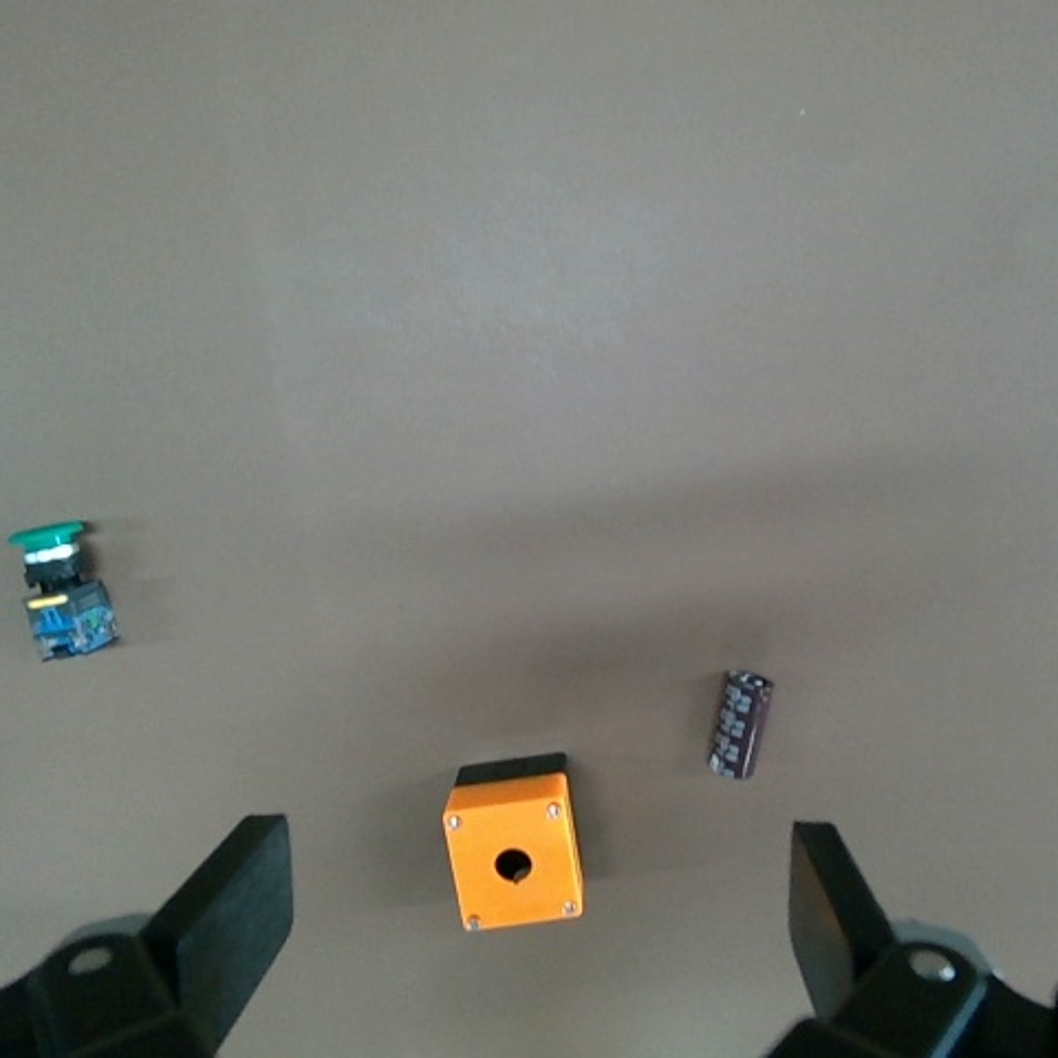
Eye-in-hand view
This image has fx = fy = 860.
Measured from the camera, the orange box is 49.8 centimeters away.
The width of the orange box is 7.5 centimeters.
